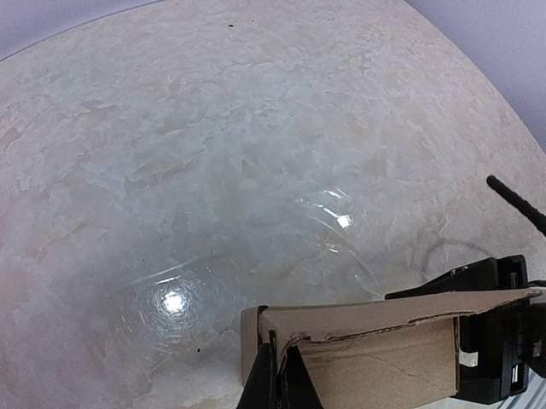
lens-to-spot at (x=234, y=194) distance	26.2 cm
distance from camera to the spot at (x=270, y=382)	6.9 cm
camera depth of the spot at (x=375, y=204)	28.3 cm
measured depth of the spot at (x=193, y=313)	21.4 cm
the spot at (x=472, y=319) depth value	15.8 cm
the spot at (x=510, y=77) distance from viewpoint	45.9 cm
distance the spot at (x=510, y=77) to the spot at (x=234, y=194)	62.8 cm
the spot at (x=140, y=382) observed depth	18.4 cm
